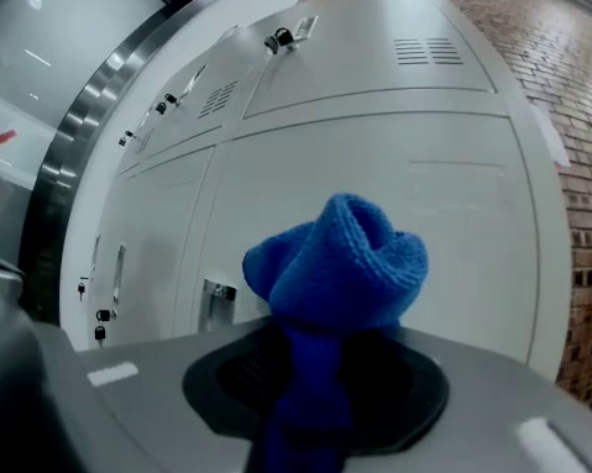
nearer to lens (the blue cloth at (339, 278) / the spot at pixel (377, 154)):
The blue cloth at (339, 278)
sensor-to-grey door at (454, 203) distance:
9 cm
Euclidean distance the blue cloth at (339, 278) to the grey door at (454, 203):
9 cm
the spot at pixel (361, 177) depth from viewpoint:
12 cm
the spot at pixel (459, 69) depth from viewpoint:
9 cm
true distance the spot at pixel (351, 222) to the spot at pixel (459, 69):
20 cm
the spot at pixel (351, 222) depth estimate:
6 cm
